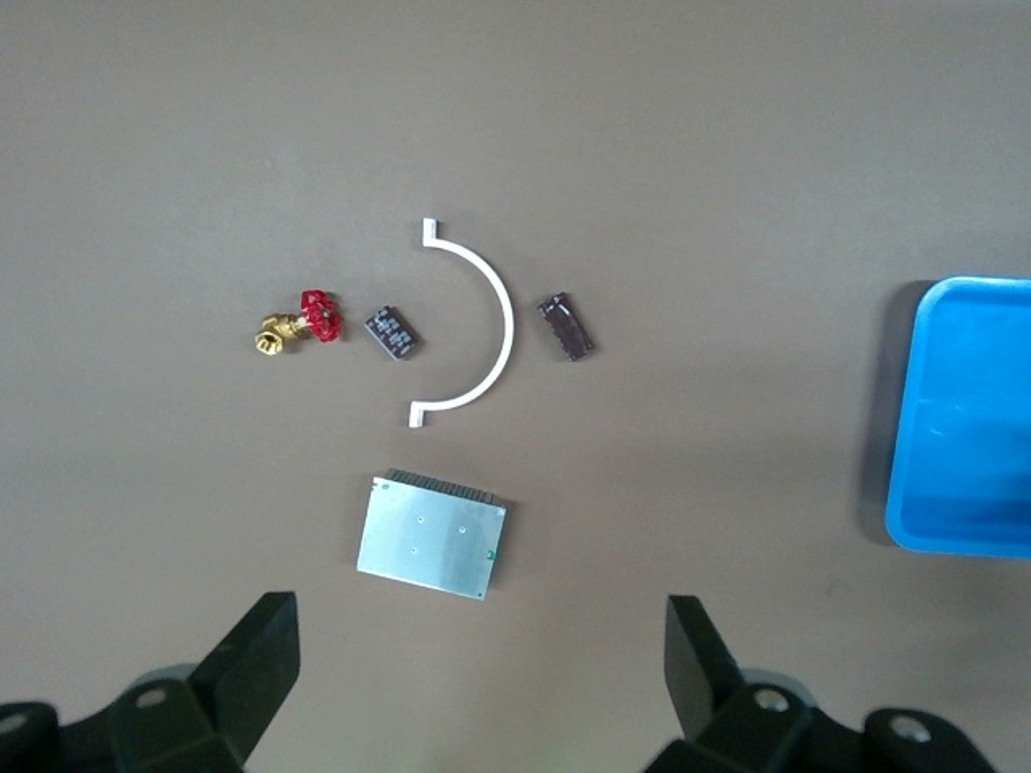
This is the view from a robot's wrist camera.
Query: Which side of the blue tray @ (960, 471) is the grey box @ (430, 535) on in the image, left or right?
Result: Left.
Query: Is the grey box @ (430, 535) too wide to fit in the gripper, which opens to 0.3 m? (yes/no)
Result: No.
